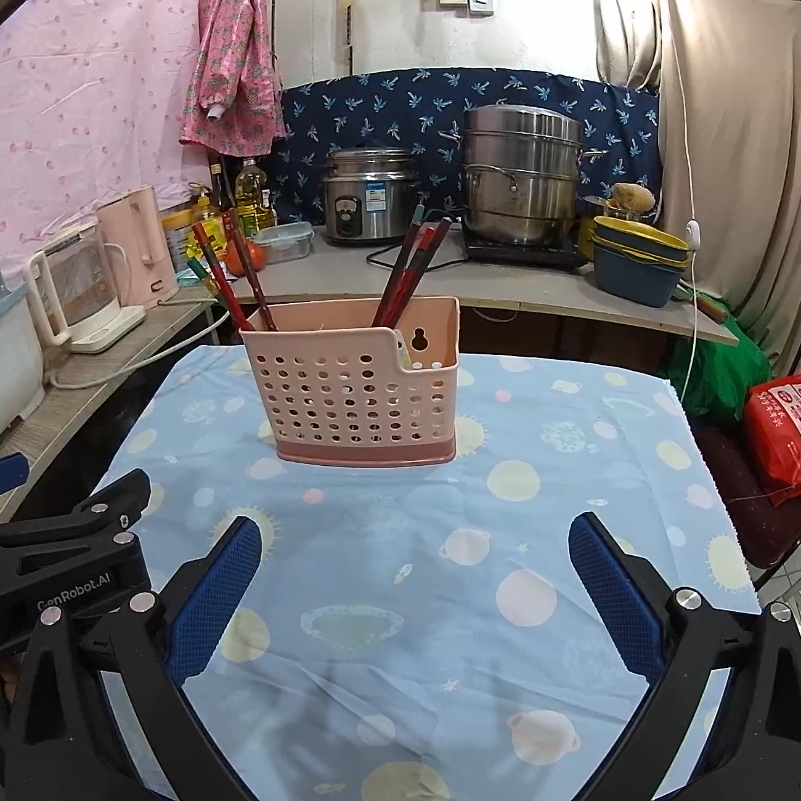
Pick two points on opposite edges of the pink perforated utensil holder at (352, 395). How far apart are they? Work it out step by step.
Actual span ~ 16.1 cm
Edges: (349, 299), (355, 466)
Span in the image = sqrt((355 - 349)**2 + (466 - 299)**2) = 167 px
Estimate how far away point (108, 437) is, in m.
0.539
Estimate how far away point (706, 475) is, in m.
0.341
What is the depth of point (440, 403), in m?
0.335
